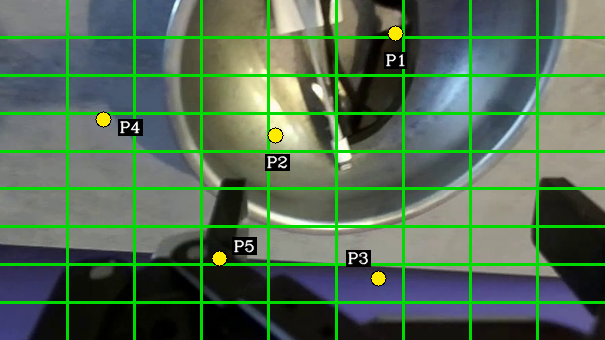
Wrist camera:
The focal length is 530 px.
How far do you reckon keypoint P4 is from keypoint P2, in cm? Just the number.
10.2
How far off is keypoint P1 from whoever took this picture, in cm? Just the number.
31.2
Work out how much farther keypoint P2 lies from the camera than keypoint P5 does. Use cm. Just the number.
20.3
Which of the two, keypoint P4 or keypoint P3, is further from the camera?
keypoint P3
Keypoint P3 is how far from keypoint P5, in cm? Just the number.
37.8
